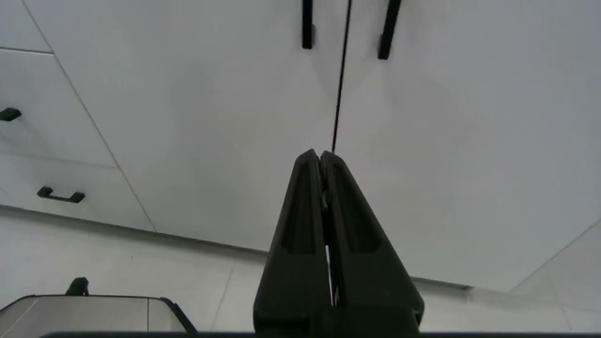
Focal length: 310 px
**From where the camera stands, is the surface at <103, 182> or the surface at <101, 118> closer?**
the surface at <101, 118>

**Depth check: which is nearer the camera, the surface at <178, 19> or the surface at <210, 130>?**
the surface at <178, 19>

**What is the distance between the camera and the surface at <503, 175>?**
426 millimeters

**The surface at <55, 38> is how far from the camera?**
375 millimeters

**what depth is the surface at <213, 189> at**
552 millimeters

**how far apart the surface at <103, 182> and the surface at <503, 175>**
700 millimeters

